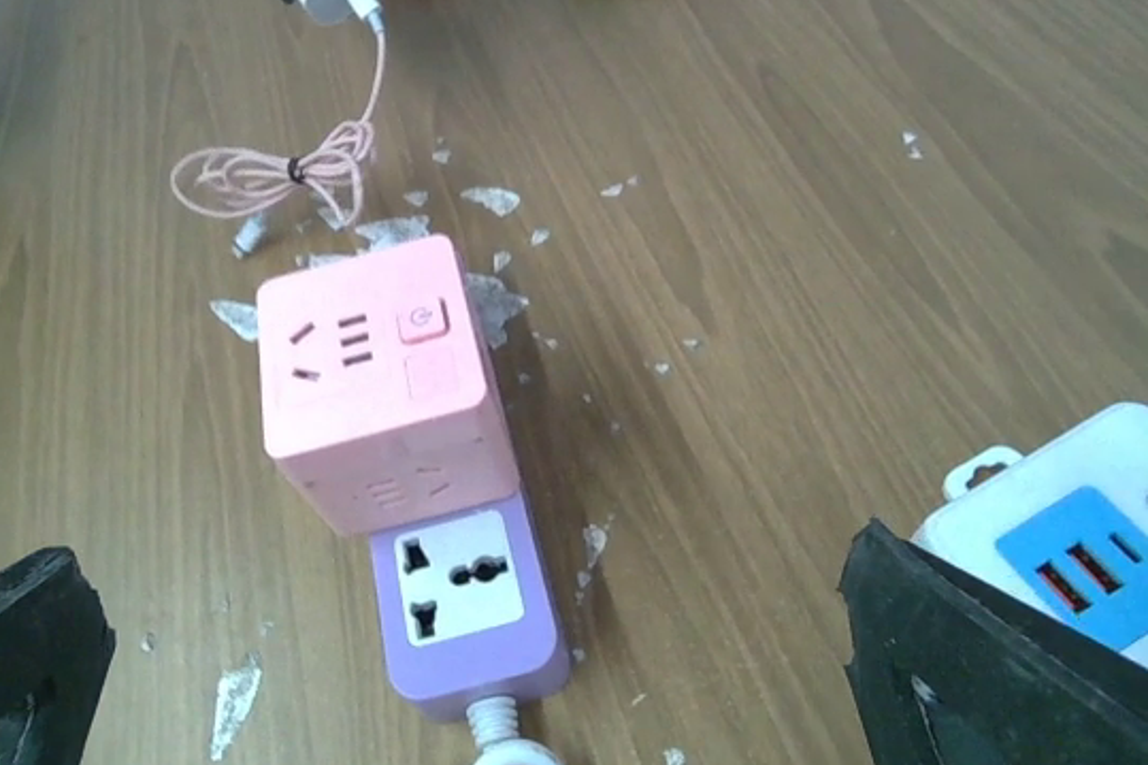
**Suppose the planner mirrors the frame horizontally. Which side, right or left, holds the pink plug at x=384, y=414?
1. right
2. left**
1

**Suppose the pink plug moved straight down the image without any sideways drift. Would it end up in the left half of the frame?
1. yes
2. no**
1

